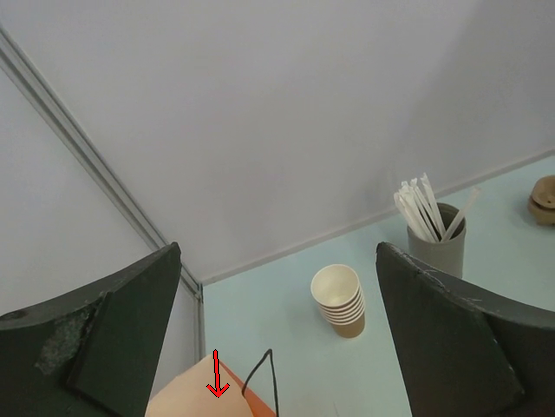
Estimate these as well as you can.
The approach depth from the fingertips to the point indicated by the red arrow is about 0.021 m.
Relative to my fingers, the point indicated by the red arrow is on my left.
